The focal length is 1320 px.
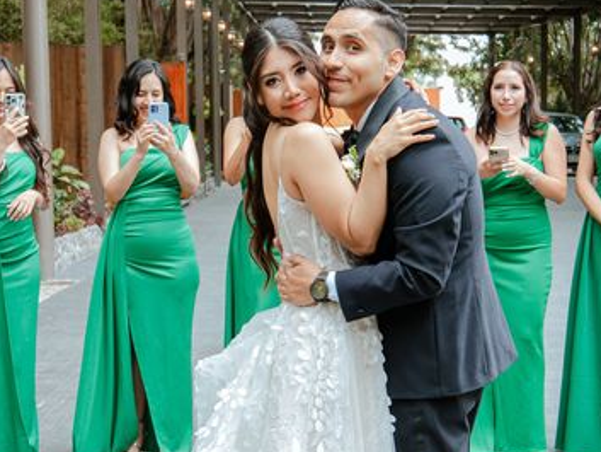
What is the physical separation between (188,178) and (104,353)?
3.21ft

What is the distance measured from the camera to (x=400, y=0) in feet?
121

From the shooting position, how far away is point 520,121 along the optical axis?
6.77 meters

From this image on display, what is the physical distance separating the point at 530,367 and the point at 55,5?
26671 mm

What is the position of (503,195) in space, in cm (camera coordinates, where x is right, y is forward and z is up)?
(102, 670, 15)

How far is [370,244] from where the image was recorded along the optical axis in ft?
11.1

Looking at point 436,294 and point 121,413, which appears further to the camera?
point 121,413

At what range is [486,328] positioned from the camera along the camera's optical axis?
11.6ft

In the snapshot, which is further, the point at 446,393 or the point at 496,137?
the point at 496,137

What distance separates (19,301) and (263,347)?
309cm

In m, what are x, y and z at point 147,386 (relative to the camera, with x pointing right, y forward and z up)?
(-0.77, 6.64, -0.81)

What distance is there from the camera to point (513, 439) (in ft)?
22.1

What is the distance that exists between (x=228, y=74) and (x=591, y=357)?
108 ft

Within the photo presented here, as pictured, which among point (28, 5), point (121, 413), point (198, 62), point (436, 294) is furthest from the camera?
point (198, 62)

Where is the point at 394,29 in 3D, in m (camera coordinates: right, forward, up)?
(0.25, 3.51, 0.51)

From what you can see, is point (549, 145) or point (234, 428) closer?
point (234, 428)

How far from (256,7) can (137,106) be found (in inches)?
1389

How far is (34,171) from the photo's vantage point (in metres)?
6.56

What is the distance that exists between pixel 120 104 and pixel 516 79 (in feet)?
6.61

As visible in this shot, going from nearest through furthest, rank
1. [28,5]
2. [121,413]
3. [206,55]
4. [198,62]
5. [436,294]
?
[436,294] < [121,413] < [28,5] < [198,62] < [206,55]

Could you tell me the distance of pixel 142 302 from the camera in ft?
21.9

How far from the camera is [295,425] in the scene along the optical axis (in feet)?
11.3

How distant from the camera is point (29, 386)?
21.2 feet
